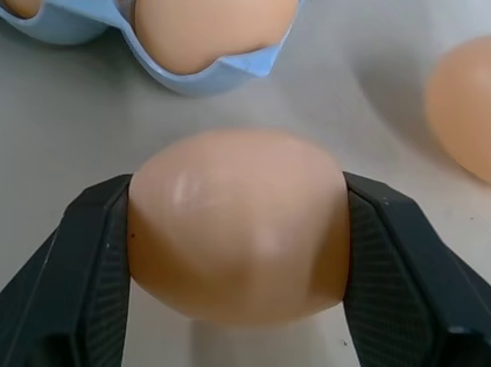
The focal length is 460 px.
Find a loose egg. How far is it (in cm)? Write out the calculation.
Location: (237, 224)
Edge pixels: (128, 227), (348, 227)
Apparent size = 348 − 128 = 220 px
Real size ≈ 4.0 cm
Distance = focal length × real size / apparent size = 460 × 4.0 / 220 = 8.4 cm
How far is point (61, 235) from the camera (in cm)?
7.1
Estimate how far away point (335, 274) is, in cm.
8.3
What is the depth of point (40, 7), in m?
0.119
